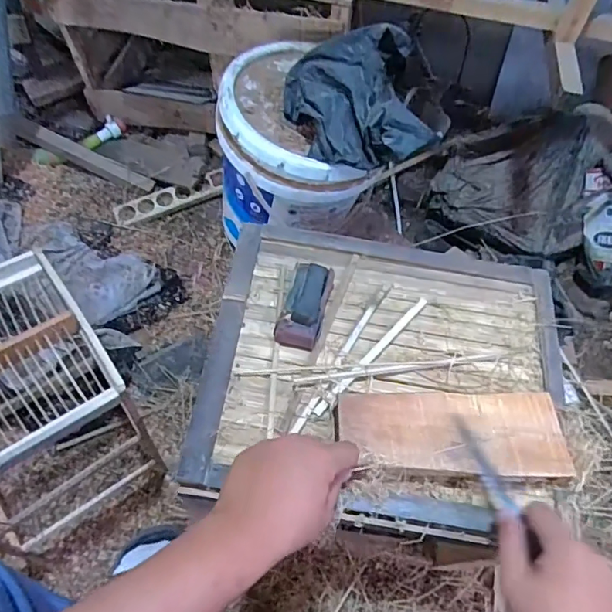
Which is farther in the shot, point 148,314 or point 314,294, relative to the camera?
point 148,314

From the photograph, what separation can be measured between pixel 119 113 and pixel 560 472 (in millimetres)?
1210

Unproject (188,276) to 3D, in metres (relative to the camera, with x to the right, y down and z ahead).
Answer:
(-0.243, -0.061, 1.016)

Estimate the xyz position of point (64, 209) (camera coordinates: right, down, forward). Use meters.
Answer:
(-0.520, -0.207, 1.062)

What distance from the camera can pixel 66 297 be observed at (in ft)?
1.826

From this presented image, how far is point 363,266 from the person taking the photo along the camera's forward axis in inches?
24.82

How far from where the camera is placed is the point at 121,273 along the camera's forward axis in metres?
0.973

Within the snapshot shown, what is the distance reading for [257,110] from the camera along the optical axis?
808 millimetres

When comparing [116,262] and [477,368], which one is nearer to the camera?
[477,368]

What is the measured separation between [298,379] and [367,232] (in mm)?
570

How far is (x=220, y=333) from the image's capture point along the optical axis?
0.549 metres

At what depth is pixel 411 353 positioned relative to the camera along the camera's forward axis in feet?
1.873

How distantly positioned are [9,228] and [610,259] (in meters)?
1.222

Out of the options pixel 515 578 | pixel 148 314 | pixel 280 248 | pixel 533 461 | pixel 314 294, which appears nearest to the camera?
pixel 515 578

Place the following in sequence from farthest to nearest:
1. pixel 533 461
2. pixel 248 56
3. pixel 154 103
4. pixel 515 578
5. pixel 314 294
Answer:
pixel 154 103 > pixel 248 56 > pixel 314 294 > pixel 533 461 > pixel 515 578

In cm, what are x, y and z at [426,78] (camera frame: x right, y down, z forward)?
(34.6, -65.0, 140.7)

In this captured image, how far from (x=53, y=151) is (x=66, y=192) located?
122mm

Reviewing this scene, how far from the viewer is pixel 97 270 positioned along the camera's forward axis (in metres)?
0.966

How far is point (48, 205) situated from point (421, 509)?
97.0 centimetres

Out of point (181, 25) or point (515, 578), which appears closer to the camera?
point (515, 578)

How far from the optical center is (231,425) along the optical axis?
0.502 metres

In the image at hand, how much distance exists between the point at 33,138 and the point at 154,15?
0.386 metres

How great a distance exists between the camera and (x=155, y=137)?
122.3 cm
